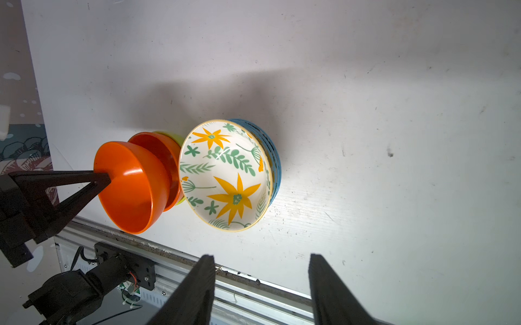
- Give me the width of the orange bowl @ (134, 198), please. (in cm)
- 11.1 cm.
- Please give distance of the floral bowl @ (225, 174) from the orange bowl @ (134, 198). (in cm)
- 13.9 cm.
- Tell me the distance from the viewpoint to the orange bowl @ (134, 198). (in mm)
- 267 mm.
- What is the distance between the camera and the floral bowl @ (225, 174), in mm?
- 258 mm.
